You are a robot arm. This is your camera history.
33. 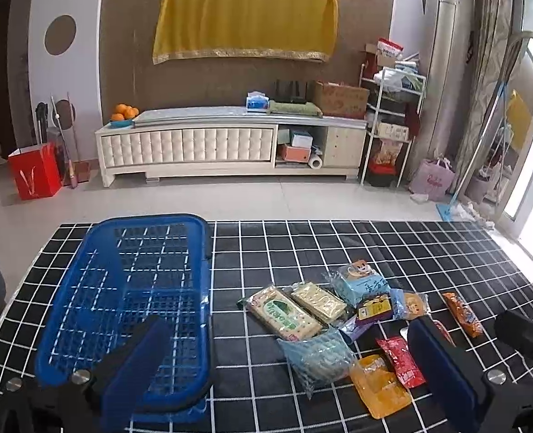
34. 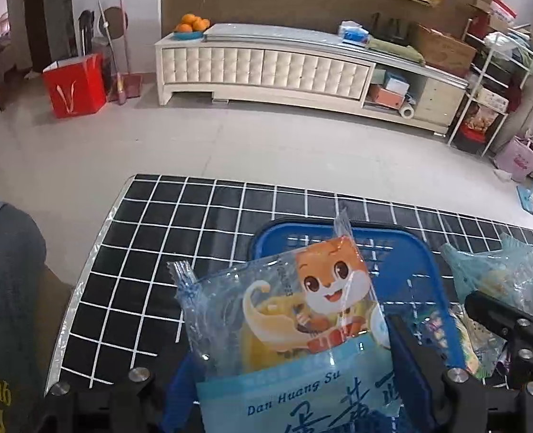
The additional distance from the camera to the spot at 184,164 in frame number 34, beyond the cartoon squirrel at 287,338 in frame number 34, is 43.2 in.
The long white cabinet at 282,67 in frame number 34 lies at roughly 53.2 in from the camera.
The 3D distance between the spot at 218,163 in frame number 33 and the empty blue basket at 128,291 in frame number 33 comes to 53.3 in.
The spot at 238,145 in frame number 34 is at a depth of 50.8 in.
